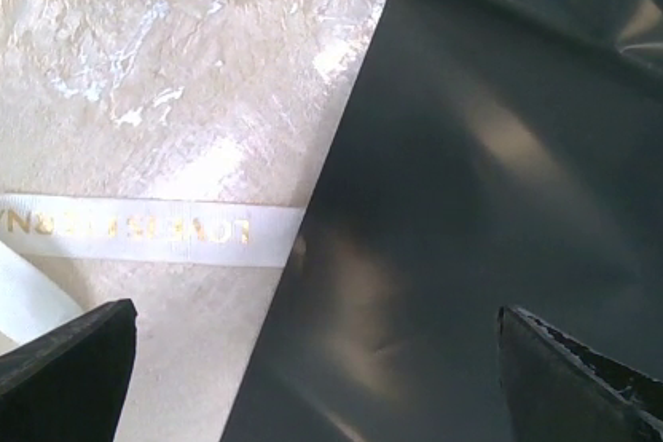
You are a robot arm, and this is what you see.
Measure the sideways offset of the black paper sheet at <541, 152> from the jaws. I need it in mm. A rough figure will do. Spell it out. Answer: Right eighty-five millimetres
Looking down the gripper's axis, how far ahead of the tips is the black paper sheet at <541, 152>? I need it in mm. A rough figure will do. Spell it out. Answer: One hundred millimetres
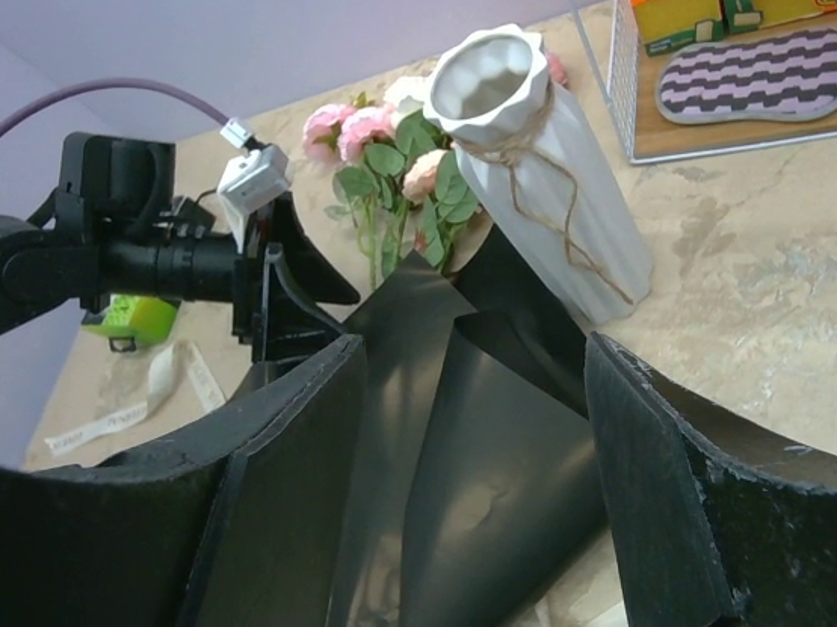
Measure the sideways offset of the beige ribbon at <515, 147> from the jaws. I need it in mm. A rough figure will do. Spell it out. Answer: Right twenty millimetres
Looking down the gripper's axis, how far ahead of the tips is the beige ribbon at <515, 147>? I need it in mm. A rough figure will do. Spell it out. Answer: One hundred sixty-five millimetres
